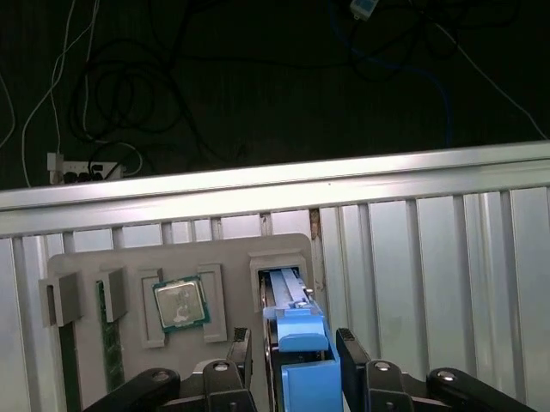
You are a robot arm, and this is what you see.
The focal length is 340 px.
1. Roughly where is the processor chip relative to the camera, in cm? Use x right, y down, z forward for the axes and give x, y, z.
(-7.0, 6.6, 25.3)
